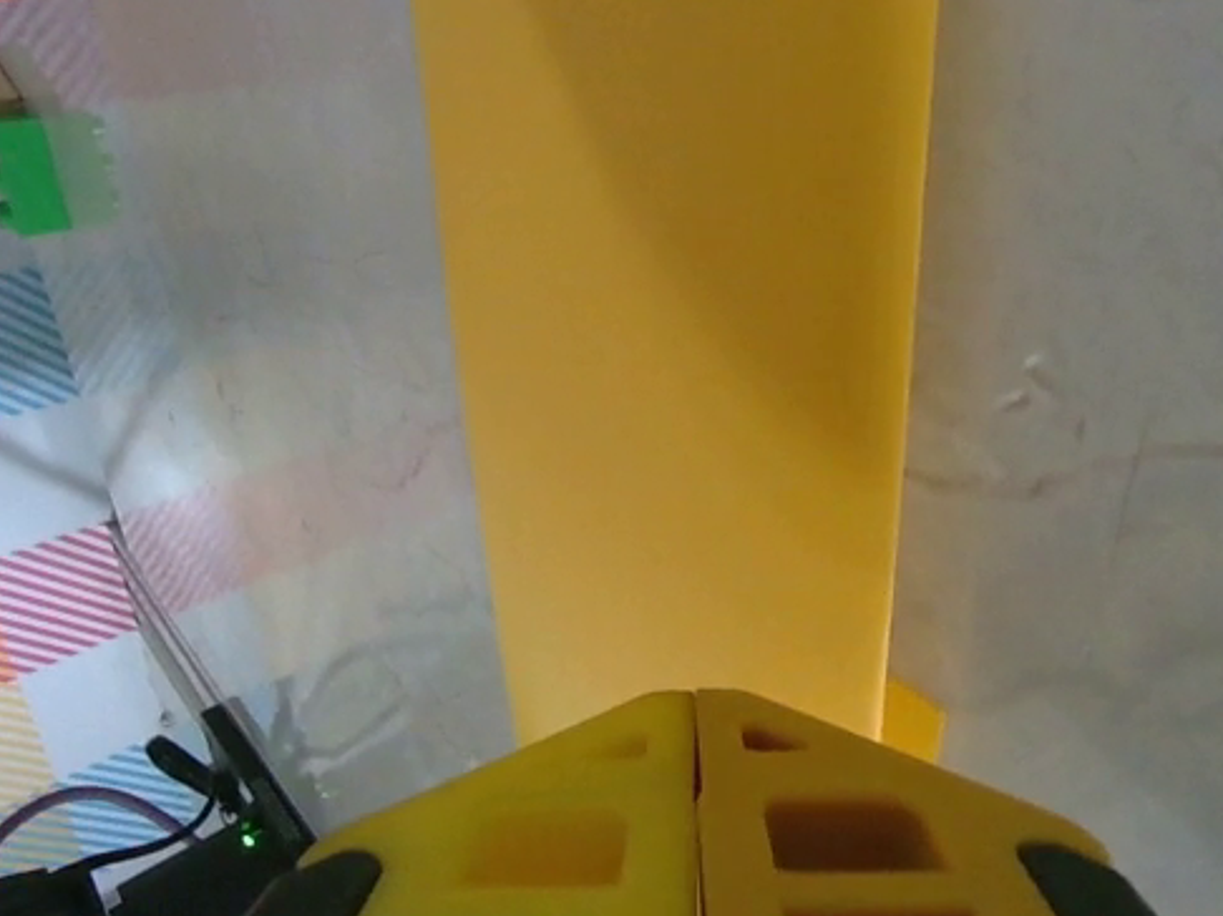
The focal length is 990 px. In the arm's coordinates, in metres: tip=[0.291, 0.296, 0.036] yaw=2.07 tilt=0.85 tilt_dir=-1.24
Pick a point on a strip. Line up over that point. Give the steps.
Strip: at (680, 245)
Going straight down, the gripper lands at: (863, 643)
Error right in the image ≈ -0.027 m
Error up in the image ≈ 0.040 m
Image right, in the arm's axes = (cos(yaw), sin(yaw)) = (cos(2.07), sin(2.07)) = (-0.479, 0.878)
Image up, in the arm's axes = (-sin(yaw), cos(yaw)) = (-0.878, -0.479)
Move = error right × image right + error up × image up = -0.027 × (-0.479, 0.878) + 0.040 × (-0.878, -0.479) = (-0.022, -0.043) m
New position = tip + move = (0.291, 0.296) + (-0.022, -0.043) = (0.269, 0.253) m
Distance to move = √((-0.022)² + (-0.043)²) = 0.048 m
Already lined up (within 0.02 m)? 0.048 ≥ 0.02, so no
